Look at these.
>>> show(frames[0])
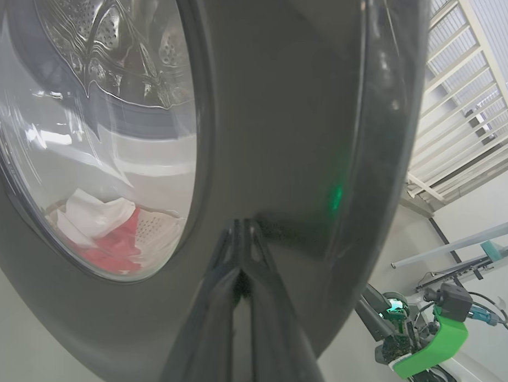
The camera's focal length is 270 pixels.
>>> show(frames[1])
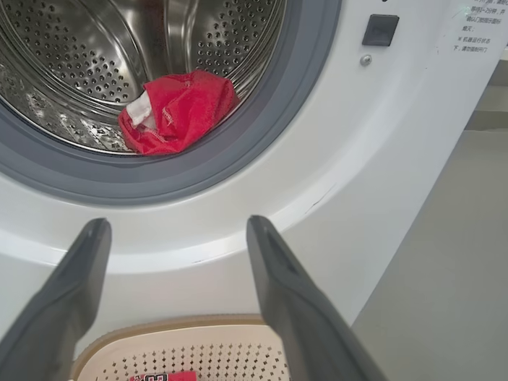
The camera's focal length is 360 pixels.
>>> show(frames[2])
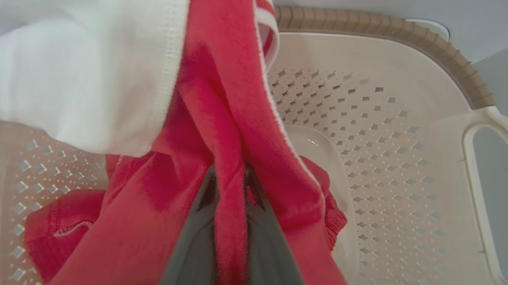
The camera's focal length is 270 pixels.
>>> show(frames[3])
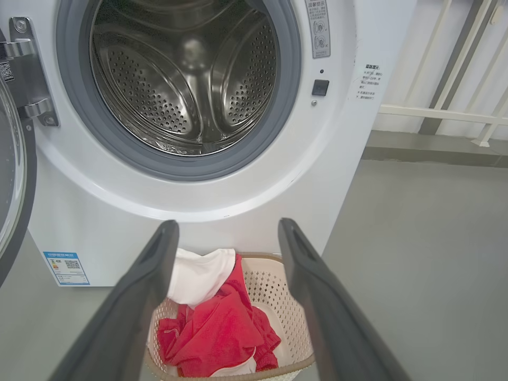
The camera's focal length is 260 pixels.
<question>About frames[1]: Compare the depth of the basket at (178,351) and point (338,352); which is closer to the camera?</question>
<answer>Point (338,352).</answer>
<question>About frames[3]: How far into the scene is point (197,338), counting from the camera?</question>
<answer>About 0.41 m.</answer>
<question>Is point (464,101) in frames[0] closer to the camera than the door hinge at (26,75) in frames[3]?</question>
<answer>No.</answer>
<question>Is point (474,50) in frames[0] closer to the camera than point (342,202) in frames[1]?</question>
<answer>No.</answer>
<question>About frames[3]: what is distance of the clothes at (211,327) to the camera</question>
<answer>About 0.42 m.</answer>
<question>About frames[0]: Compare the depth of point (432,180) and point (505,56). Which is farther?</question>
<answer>Point (432,180).</answer>
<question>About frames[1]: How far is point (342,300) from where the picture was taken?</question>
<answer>About 0.48 m.</answer>
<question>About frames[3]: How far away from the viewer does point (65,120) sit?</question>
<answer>About 0.36 m.</answer>
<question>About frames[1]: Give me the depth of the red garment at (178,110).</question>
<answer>About 0.37 m.</answer>
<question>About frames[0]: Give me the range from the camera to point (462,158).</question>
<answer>About 2.26 m.</answer>
